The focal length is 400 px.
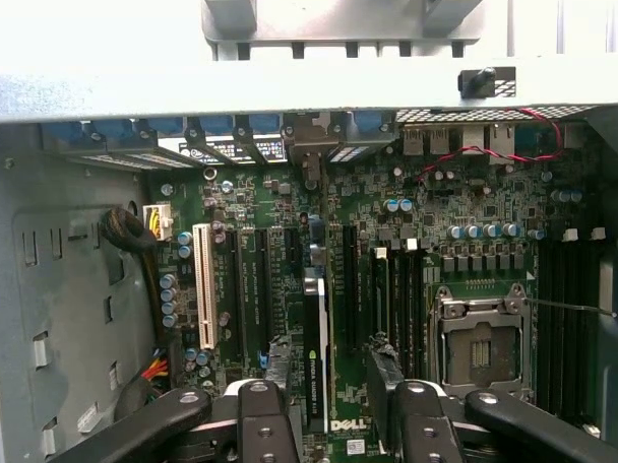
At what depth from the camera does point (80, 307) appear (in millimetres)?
196

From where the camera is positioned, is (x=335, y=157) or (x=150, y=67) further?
(x=335, y=157)

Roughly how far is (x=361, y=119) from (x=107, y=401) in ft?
0.65

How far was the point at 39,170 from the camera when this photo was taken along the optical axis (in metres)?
0.17

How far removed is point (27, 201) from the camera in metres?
0.16

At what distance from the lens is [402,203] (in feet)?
0.91

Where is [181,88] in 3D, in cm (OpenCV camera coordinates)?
(-4.1, -4.6, 12.8)

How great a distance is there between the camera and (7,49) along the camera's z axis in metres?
0.28

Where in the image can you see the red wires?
(471, 148)

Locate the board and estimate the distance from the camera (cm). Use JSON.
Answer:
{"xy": [475, 218], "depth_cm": 28.7}

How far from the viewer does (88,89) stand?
0.13m

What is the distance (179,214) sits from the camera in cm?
28.0

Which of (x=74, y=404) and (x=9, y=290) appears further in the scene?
(x=74, y=404)

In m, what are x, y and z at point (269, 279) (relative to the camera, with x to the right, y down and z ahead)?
(-0.027, 0.034, 0.282)

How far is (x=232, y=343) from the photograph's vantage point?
287 millimetres

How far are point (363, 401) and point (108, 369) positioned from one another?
0.18m

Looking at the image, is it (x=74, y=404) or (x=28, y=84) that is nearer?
(x=28, y=84)

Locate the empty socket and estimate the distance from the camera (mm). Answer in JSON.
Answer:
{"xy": [482, 345], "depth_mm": 293}

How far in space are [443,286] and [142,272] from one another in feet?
0.70

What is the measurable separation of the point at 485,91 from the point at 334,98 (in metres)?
0.05
